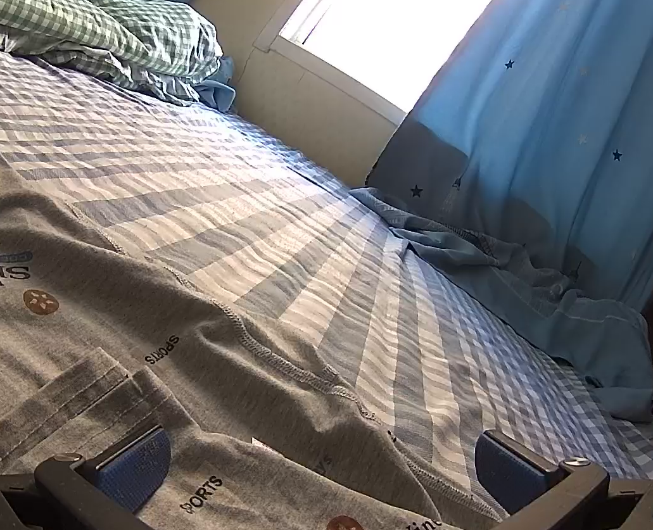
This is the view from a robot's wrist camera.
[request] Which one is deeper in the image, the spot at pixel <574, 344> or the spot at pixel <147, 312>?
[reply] spot at pixel <574, 344>
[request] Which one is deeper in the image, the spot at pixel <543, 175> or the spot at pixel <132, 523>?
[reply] spot at pixel <543, 175>
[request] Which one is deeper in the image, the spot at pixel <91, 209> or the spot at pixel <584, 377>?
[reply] spot at pixel <584, 377>
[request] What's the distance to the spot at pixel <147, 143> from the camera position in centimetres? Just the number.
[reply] 51.8
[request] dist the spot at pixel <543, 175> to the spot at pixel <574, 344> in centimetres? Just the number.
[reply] 55.3
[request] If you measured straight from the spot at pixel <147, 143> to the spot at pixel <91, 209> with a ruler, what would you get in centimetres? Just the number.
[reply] 25.8
